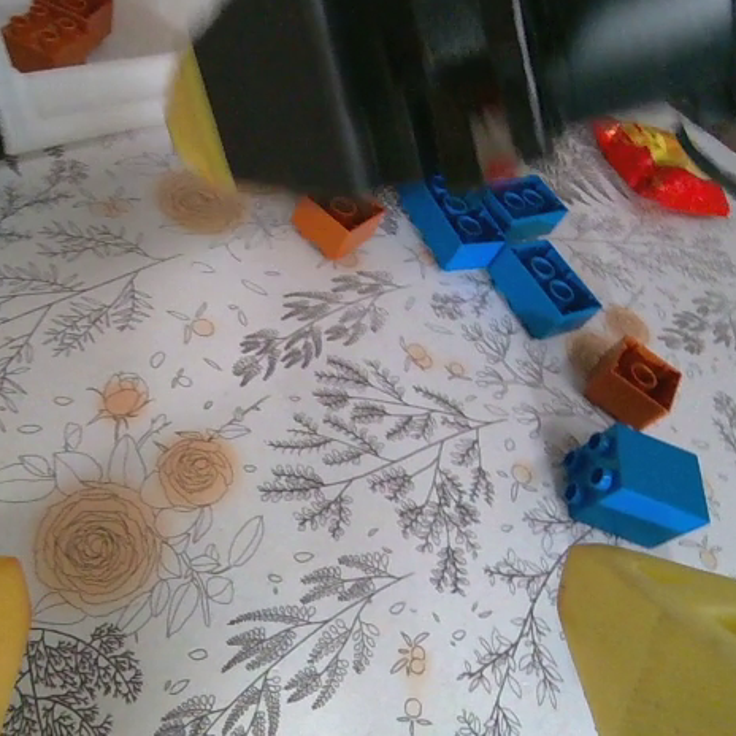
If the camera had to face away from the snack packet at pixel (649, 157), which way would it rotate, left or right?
Left.
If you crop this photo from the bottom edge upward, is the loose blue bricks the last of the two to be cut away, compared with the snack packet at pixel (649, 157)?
No.
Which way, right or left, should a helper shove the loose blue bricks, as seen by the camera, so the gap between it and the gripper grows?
Right.
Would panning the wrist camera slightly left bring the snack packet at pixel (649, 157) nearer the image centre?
No.
